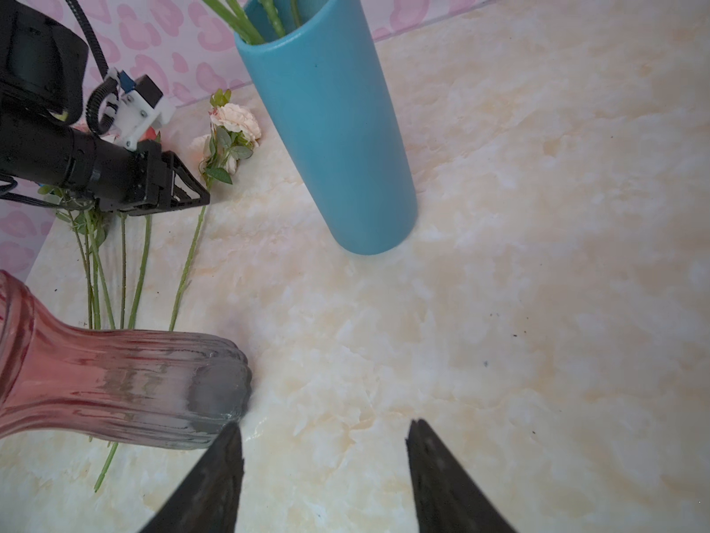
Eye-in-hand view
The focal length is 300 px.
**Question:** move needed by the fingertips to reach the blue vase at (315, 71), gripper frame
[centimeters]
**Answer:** 0.2 centimeters to the left, then 10.4 centimeters up, then 12.6 centimeters forward

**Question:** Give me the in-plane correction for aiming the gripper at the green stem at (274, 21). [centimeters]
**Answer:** 2.7 centimeters to the left, then 13.1 centimeters up

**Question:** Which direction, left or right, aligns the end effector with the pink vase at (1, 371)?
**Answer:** left

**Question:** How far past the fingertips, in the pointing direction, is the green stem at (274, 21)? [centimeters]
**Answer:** roughly 16.3 centimeters

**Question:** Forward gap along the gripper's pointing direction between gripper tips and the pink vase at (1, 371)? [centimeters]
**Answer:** roughly 4.4 centimeters

